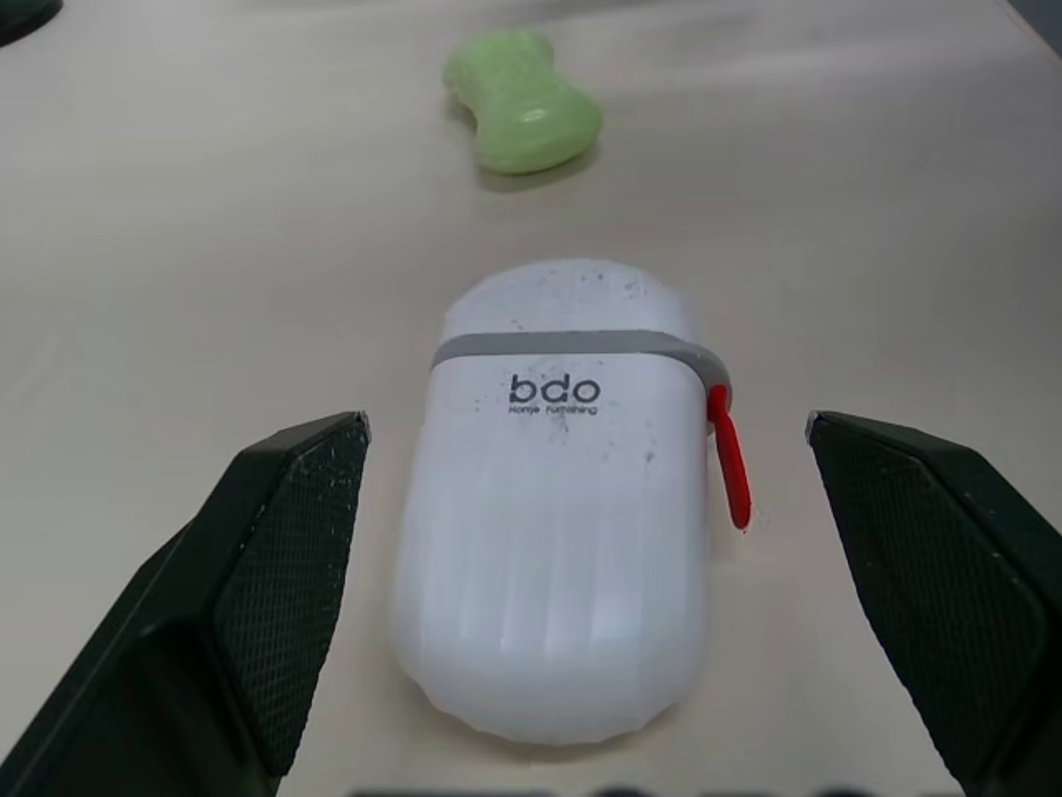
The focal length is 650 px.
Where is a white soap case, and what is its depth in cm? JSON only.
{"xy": [548, 610], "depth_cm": 11.5}
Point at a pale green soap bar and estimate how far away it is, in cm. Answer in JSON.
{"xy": [536, 120], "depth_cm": 23.8}
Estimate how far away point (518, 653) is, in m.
0.11
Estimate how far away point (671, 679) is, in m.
0.11
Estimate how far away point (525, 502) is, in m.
0.12
